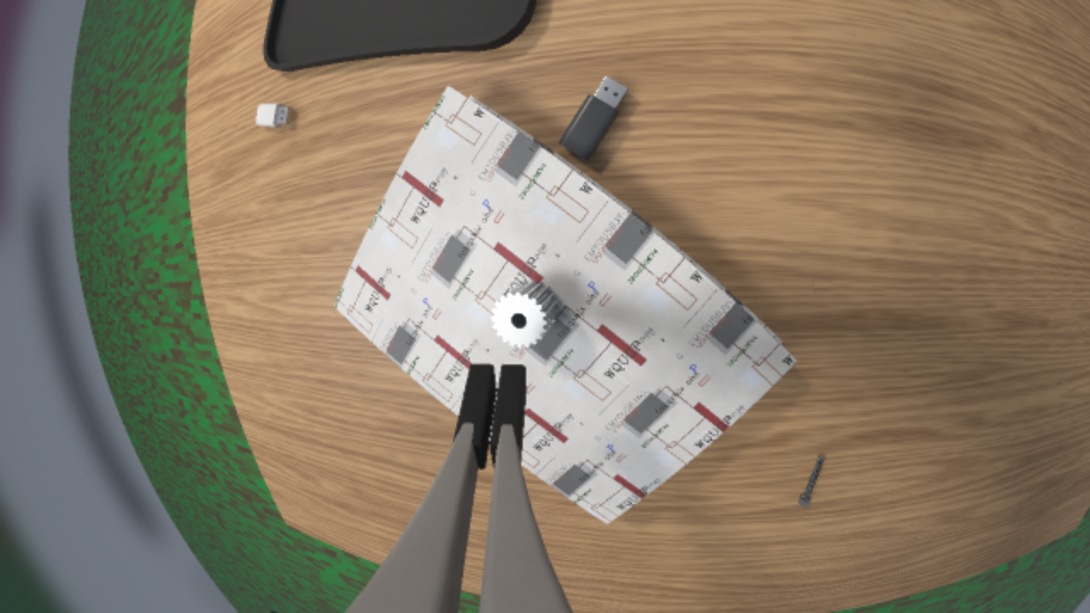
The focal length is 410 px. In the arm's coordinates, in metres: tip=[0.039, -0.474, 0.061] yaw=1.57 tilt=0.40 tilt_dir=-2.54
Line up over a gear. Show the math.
Gear: pixel (532, 309)
Where the gripper would land: (537, 330)
Error right in the image ~ 0.005 m
Error up in the image ~ 0.018 m
Image right, in the arm's axes = (cos(yaw), sin(yaw)) = (cos(1.57), sin(1.57)) = (0.001, 1.000)
Image up, in the arm's axes = (-sin(yaw), cos(yaw)) = (-1.000, 0.001)
Move = error right * image right + error up * image up = 0.005 * (0.001, 1.000) + 0.018 * (-1.000, 0.001) = (-0.018, 0.005) m
Target = tip + move = (0.039, -0.474) + (-0.018, 0.005) = (0.021, -0.469) m
Distance to move = sqrt((-0.018)**2 + 0.005**2) = 0.019 m
Lined up already (within 0.02 m)? 0.019 < 0.02, so yes
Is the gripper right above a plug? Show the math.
Plug: pixel (593, 118)
Where the gripper would land: (537, 330)
Error right in the image ~ 0.022 m
Error up in the image ~ 0.099 m
Image right, in the arm's axes = (cos(yaw), sin(yaw)) = (cos(1.57), sin(1.57)) = (0.001, 1.000)
Image up, in the arm's axes = (-sin(yaw), cos(yaw)) = (-1.000, 0.001)
Move = error right * image right + error up * image up = 0.022 * (0.001, 1.000) + 0.099 * (-1.000, 0.001) = (-0.099, 0.022) m
Target = tip + move = (0.039, -0.474) + (-0.099, 0.022) = (-0.060, -0.452) m
Distance to move = sqrt((-0.099)**2 + 0.022**2) = 0.101 m
Lined up (within 0.02 m)? 0.101 >= 0.02, so no
